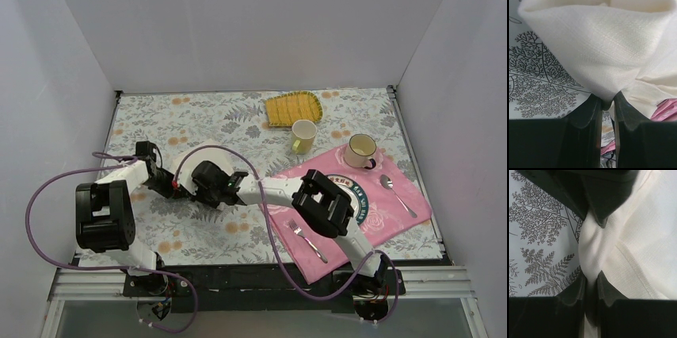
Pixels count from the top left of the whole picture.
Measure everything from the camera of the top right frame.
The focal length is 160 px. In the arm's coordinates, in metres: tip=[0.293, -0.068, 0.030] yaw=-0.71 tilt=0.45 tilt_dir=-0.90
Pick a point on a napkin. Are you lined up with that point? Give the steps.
Napkin: at (617, 33)
Going straight down, the gripper lands at: (601, 79)
Gap right in the picture ≈ 0.004 m
Gap up in the picture ≈ 0.071 m
Picture right, in the arm's axes = (cos(yaw), sin(yaw)) = (cos(-0.71), sin(-0.71)) = (0.758, -0.652)
Picture up, in the arm's axes = (-sin(yaw), cos(yaw)) = (0.652, 0.758)
Move = gap right × picture right + gap up × picture up = 0.004 × (0.758, -0.652) + 0.071 × (0.652, 0.758) = (0.049, 0.051) m
Target = tip + move = (0.293, -0.068) + (0.049, 0.051) = (0.342, -0.017) m
Distance to move = √(0.049² + 0.051²) = 0.071 m
Lined up (within 0.02 m)? 0.071 ≥ 0.02, so no
